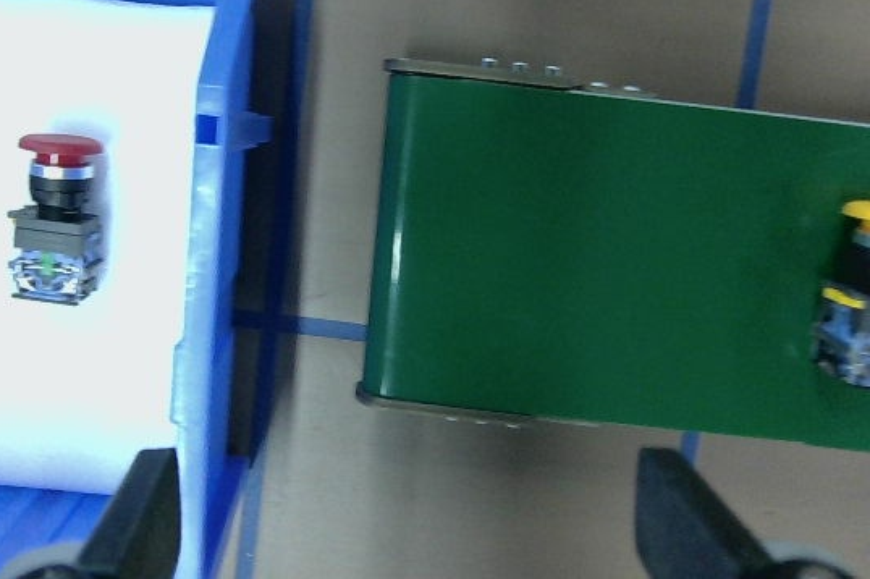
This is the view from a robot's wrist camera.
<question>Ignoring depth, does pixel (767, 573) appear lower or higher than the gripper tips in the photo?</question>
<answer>lower</answer>
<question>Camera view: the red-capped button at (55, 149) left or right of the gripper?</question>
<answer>left</answer>
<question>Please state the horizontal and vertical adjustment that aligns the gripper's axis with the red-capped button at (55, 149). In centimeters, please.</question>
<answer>left 15; up 6</answer>
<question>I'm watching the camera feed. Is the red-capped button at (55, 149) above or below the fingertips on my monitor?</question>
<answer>above</answer>
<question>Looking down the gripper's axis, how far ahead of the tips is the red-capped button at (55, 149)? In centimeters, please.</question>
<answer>19</answer>
